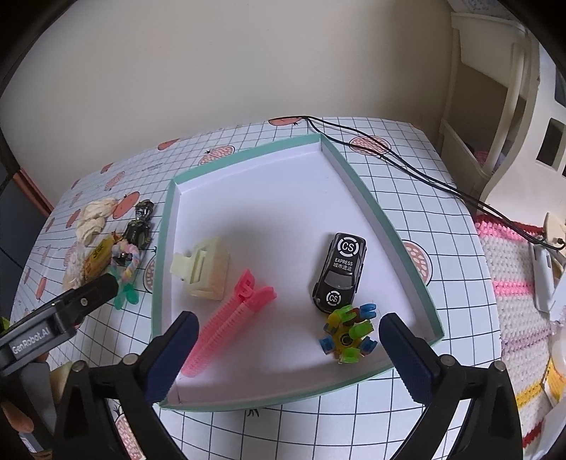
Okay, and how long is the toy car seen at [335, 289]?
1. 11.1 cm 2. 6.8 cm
2
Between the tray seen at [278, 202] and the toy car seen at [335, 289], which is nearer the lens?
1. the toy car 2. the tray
1
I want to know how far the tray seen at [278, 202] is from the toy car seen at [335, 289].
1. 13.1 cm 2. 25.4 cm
1
